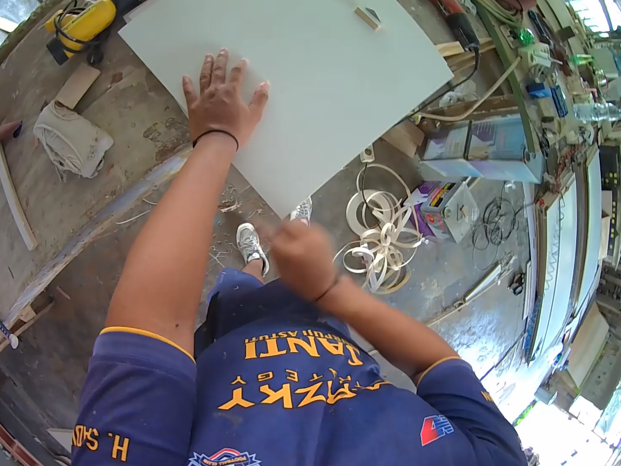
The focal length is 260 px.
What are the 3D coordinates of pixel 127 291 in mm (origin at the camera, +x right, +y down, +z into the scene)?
(-128, 41, 147)

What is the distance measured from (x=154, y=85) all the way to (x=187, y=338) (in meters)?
0.419

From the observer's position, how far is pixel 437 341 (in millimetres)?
322

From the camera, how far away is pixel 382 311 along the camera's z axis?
34.4 cm

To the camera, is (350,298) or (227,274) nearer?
(350,298)

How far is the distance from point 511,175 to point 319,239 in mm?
1115

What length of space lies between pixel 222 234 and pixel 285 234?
94.3 centimetres

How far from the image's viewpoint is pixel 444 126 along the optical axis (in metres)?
1.316

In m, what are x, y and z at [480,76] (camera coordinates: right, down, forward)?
(1.357, -1.223, 1.444)

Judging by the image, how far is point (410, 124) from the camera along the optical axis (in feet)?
4.453

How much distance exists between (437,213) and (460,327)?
1.292 metres

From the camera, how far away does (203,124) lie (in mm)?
301

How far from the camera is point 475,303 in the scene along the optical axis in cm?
182.1

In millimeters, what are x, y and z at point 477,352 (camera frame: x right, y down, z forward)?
(1711, 1189, 2043)

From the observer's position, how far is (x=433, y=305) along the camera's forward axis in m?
1.673

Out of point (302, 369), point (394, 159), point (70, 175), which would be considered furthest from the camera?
point (394, 159)

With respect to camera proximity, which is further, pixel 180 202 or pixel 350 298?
pixel 350 298

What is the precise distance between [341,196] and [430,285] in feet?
2.934

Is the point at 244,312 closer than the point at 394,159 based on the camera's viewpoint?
Yes

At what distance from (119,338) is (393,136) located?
1.502 metres

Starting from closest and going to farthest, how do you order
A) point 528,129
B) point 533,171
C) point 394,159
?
point 528,129, point 533,171, point 394,159

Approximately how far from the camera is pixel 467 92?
4.441 ft

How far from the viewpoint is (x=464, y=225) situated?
117.0 cm
